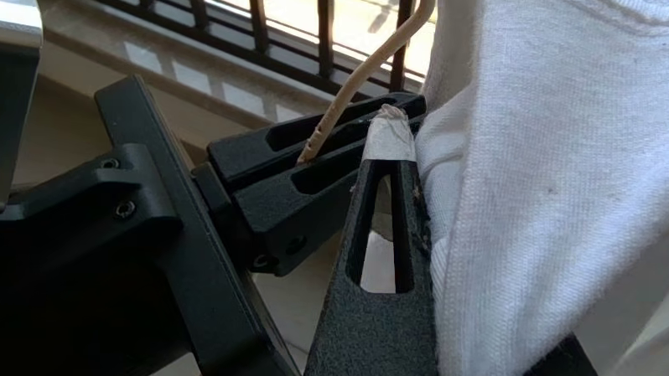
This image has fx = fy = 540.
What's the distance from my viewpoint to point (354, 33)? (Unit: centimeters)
Somewhere near 82.8 centimetres.

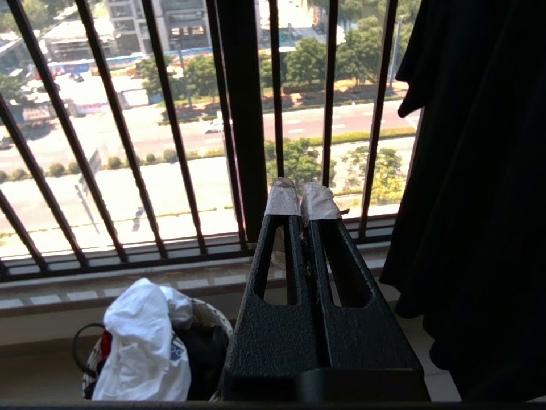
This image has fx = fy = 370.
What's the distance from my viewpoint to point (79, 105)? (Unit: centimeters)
Somewhere near 84.5 centimetres.

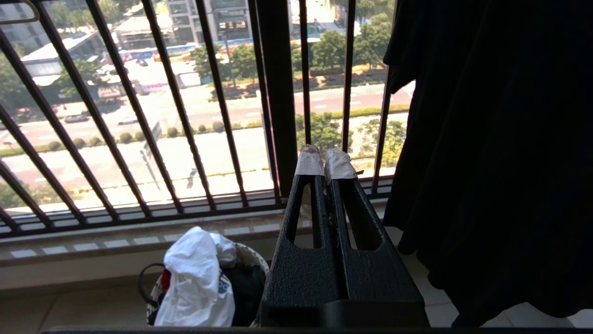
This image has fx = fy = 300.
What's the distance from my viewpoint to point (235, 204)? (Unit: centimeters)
Somewhere near 116.3 centimetres.

